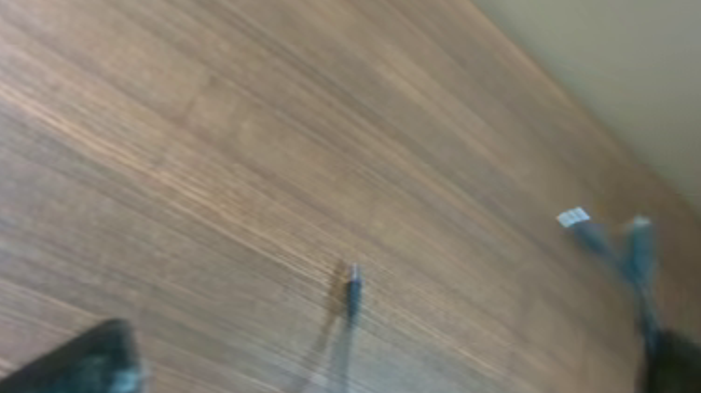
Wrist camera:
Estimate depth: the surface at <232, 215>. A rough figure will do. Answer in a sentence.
Relative to the camera, the surface at <232, 215> sits at a depth of 44 centimetres.
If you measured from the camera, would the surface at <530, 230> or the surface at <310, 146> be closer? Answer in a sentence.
From the camera's viewpoint, the closer of the surface at <530, 230> and the surface at <310, 146> is the surface at <310, 146>.
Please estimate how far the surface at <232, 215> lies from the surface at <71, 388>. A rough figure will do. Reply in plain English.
Straight-line distance, the surface at <232, 215> to the surface at <71, 388>: 36 centimetres.
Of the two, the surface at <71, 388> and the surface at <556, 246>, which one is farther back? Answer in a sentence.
Of the surface at <71, 388> and the surface at <556, 246>, the one farther from the camera is the surface at <556, 246>.
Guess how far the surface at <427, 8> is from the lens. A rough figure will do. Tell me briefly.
The surface at <427, 8> is at a depth of 62 centimetres.
